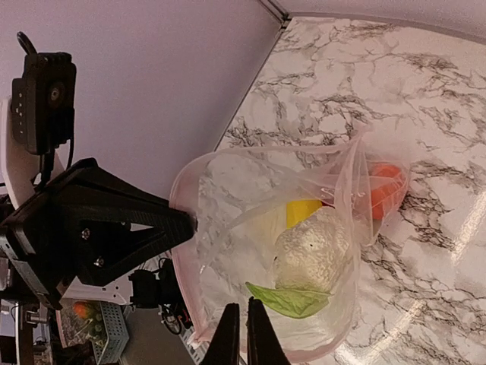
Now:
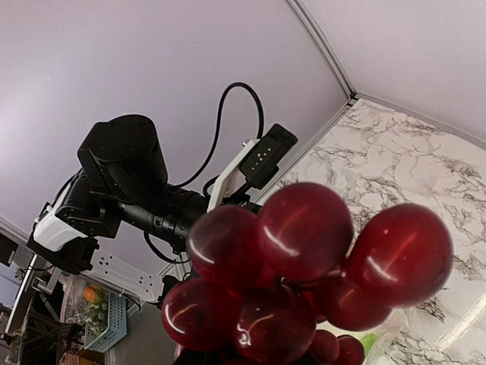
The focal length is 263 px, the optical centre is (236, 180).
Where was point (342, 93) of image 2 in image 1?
[273, 17]
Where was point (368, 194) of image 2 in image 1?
[327, 117]
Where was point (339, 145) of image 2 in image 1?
[281, 72]
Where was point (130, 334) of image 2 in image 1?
[132, 336]
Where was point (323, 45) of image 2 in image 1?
out of view
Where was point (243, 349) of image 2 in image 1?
moved
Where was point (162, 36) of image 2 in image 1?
[52, 19]
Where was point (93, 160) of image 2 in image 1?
moved
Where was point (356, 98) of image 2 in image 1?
[289, 18]
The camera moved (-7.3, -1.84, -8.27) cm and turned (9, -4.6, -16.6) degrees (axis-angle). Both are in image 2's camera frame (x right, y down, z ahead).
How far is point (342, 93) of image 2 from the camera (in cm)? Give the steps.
Match in image 1: (273, 17)
Lens distortion: too large to triangulate
Estimated depth: about 76.9 cm
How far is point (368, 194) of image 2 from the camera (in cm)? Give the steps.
Match in image 1: (327, 117)
Lens distortion: too large to triangulate
Estimated depth: about 52.4 cm
